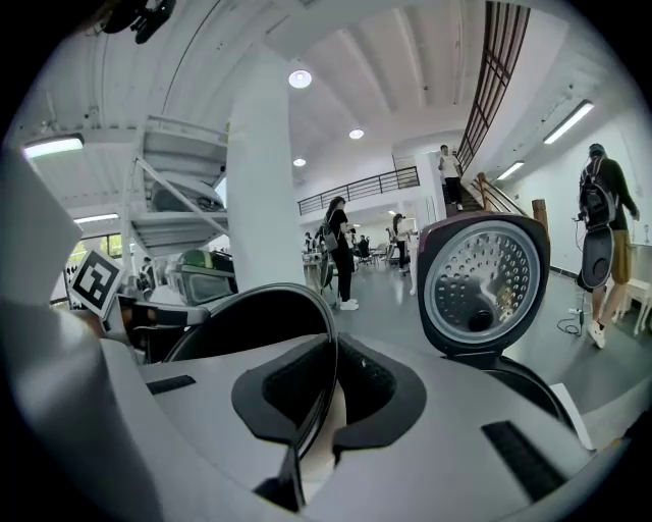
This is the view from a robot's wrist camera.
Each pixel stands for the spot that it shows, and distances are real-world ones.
What is the Euclidean distance between the spot at (330, 142) and the spot at (406, 158)? -> About 3.11 m
What is the Euclidean distance between the spot at (239, 132) and the spot at (373, 132)? -> About 6.20 m
What is the Euclidean distance between the spot at (375, 296) and the spot at (360, 136)? -> About 5.66 m
From where the camera sits, does the spot at (330, 142) lie nearer than the spot at (406, 158)? -> No
Which one is more distant from the lens: the spot at (375, 296) or the spot at (239, 132)? -> The spot at (375, 296)
